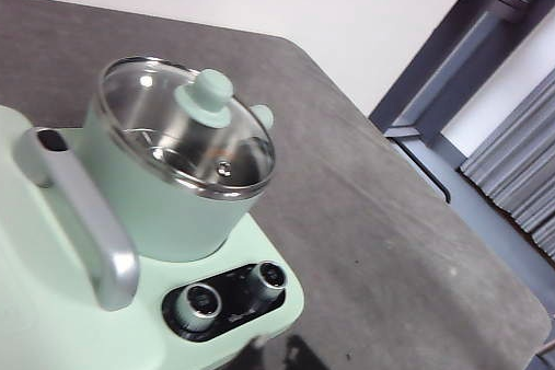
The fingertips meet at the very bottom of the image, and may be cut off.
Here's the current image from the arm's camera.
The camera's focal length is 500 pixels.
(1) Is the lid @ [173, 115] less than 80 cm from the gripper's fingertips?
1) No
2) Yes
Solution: 2) Yes
